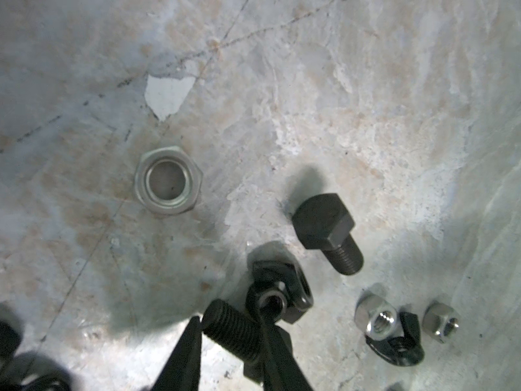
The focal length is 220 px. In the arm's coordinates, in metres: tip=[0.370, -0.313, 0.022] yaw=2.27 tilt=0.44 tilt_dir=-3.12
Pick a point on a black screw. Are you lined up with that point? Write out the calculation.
Black screw: pixel (232, 330)
Where the gripper would land: (227, 327)
Gap right in the image ≈ 0.001 m
Gap up in the image ≈ 0.000 m
Image right, in the arm's axes = (cos(yaw), sin(yaw)) = (cos(2.27), sin(2.27)) = (-0.644, 0.765)
Image up, in the arm's axes = (-sin(yaw), cos(yaw)) = (-0.765, -0.644)
Move = gap right × image right + gap up × image up = 0.001 × (-0.644, 0.765) + 0.000 × (-0.765, -0.644) = (-0.001, 0.001) m
Goal = tip + move = (0.370, -0.313) + (-0.001, 0.001) = (0.369, -0.312) m
Distance to move = √((-0.001)² + 0.001²) = 0.001 m
Lined up (within 0.02 m)? 0.001 < 0.02, so yes
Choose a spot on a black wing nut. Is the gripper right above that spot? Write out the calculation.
Black wing nut: pixel (283, 291)
Where the gripper would land: (227, 327)
Gap right in the image ≈ 0.029 m
Gap up in the image ≈ 0.008 m
Image right, in the arm's axes = (cos(yaw), sin(yaw)) = (cos(2.27), sin(2.27)) = (-0.644, 0.765)
Image up, in the arm's axes = (-sin(yaw), cos(yaw)) = (-0.765, -0.644)
Move = gap right × image right + gap up × image up = 0.029 × (-0.644, 0.765) + 0.008 × (-0.765, -0.644) = (-0.025, 0.017) m
Goal = tip + move = (0.370, -0.313) + (-0.025, 0.017) = (0.345, -0.296) m
Distance to move = √((-0.025)² + 0.017²) = 0.030 m
Lined up (within 0.02 m)? 0.030 ≥ 0.02, so no
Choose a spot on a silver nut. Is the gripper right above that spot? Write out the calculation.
Silver nut: pixel (168, 182)
Where the gripper would land: (227, 327)
Gap right in the image ≈ -0.022 m
Gap up in the image ≈ 0.058 m
Image right, in the arm's axes = (cos(yaw), sin(yaw)) = (cos(2.27), sin(2.27)) = (-0.644, 0.765)
Image up, in the arm's axes = (-sin(yaw), cos(yaw)) = (-0.765, -0.644)
Move = gap right × image right + gap up × image up = -0.022 × (-0.644, 0.765) + 0.058 × (-0.765, -0.644) = (-0.030, -0.054) m
Goal = tip + move = (0.370, -0.313) + (-0.030, -0.054) = (0.340, -0.367) m
Distance to move = √((-0.030)² + (-0.054)²) = 0.062 m
Lined up (within 0.02 m)? 0.062 ≥ 0.02, so no
